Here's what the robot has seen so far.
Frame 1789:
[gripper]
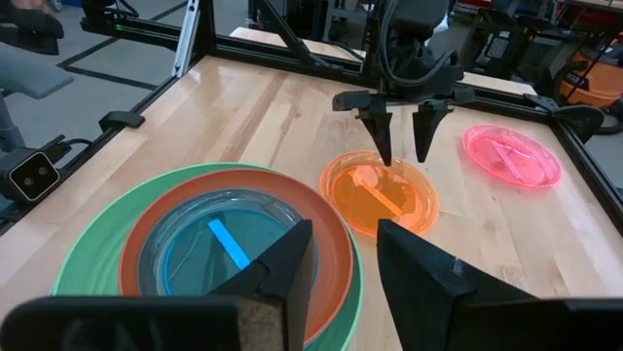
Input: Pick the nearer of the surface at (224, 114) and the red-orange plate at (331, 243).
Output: the red-orange plate at (331, 243)
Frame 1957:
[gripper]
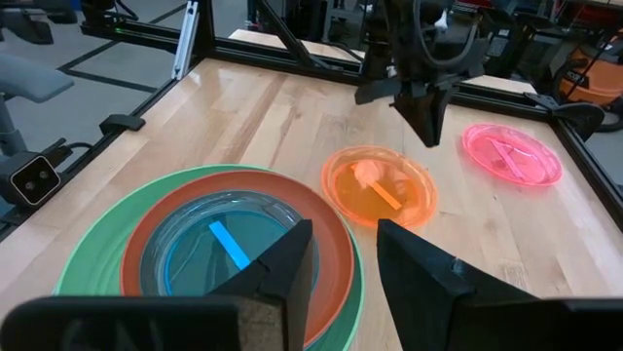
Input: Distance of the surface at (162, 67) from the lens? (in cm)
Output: 234.3 cm
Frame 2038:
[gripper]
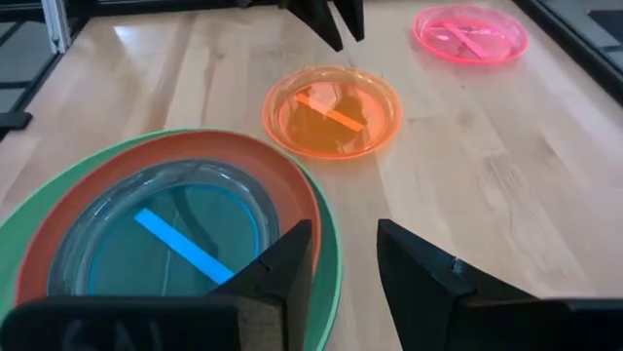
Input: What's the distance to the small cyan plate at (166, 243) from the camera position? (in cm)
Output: 23.7 cm
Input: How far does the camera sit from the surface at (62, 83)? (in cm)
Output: 42.3 cm
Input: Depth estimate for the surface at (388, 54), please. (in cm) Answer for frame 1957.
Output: 60.4 cm
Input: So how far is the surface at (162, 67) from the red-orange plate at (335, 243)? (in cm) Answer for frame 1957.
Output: 250.0 cm
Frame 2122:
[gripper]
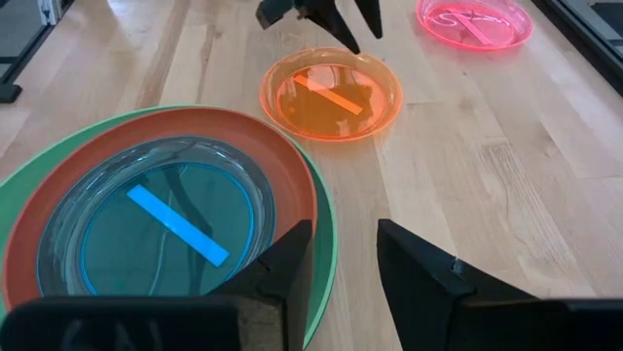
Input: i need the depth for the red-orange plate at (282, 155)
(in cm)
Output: 24.9 cm
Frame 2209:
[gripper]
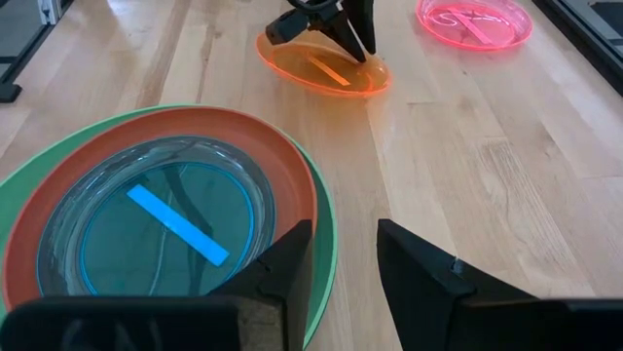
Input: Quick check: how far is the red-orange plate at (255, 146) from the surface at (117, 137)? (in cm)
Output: 11.0 cm
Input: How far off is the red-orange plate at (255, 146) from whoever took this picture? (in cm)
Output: 25.6 cm
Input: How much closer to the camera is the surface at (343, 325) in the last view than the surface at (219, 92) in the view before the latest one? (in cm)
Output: 14.5 cm
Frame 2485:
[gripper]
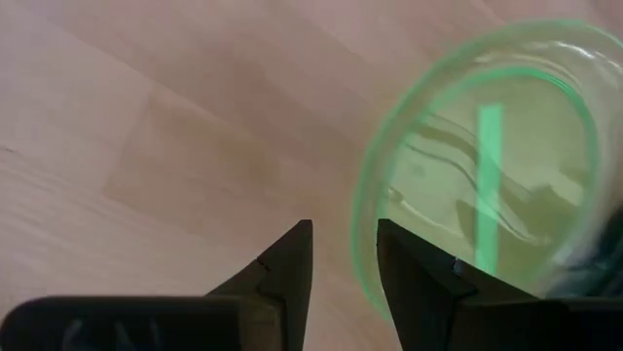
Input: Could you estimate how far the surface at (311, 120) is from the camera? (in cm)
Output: 12.6 cm
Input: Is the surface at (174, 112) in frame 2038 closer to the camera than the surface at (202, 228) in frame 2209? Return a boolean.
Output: false
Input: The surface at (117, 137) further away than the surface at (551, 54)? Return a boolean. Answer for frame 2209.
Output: false
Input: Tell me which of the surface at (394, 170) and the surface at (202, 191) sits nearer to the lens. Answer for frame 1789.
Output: the surface at (202, 191)
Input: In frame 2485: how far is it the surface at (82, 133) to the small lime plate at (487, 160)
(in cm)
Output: 17.0 cm
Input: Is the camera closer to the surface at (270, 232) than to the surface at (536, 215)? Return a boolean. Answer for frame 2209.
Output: true
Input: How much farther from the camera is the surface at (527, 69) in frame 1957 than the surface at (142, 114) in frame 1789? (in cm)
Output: 213.8 cm
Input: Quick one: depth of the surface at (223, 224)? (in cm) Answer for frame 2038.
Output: 24.7 cm
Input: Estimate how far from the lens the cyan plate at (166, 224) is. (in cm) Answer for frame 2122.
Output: 23.2 cm
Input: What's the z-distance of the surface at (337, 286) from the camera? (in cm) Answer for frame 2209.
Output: 23.9 cm
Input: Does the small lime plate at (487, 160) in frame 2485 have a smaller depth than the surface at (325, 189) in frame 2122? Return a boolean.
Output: true
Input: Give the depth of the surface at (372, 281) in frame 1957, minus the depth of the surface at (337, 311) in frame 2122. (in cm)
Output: 10.4 cm
